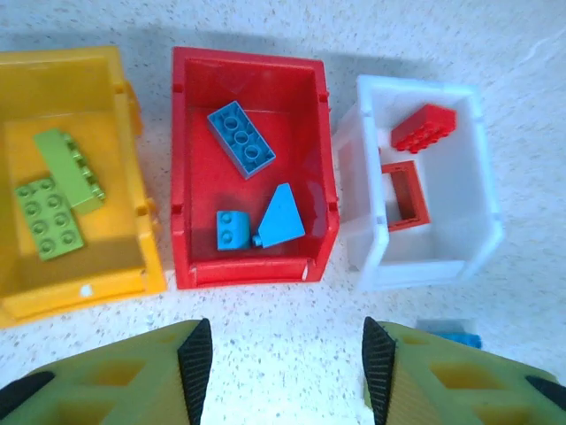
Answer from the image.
If someone said the green brick at (46, 210) is to the right of the blue block at (239, 137) in this photo, would they be right? no
For an observer opposite the camera and looking at it, does the blue block at (239, 137) appear to the right of the green brick at (46, 210)? no
Reading the image line by line, starting at the top like a page of text, which of the blue block at (239, 137) or the blue brick at (233, 223) comes earlier? the blue block
